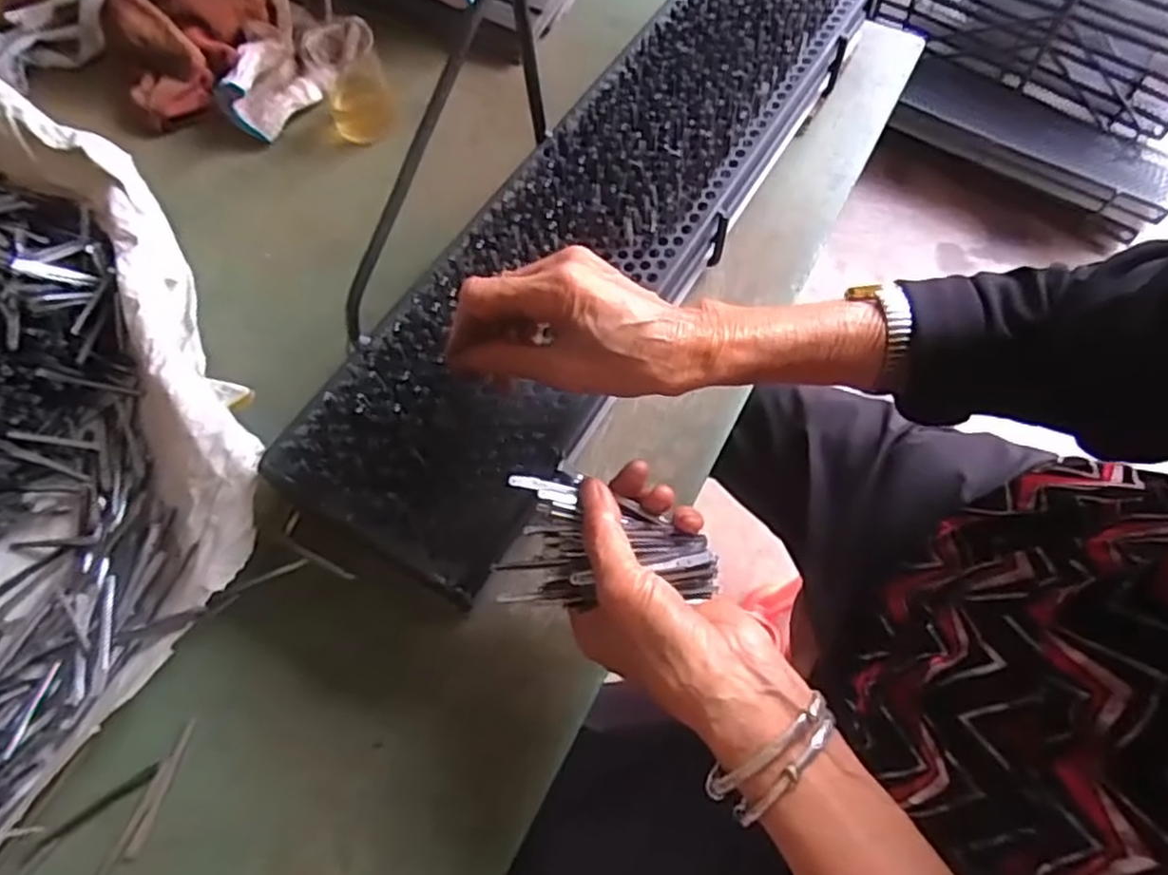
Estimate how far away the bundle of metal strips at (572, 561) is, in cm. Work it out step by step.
Edge pixels: (496, 567), (718, 587)
Real size ~ 11.2 cm
Size in the image = sqrt((718 - 496)**2 + (587 - 567)**2) = 223 px
Focal length ~ 720 px
Depth = focal length * real size / size in the image = 720 * 11.2 / 223 = 36.2 cm
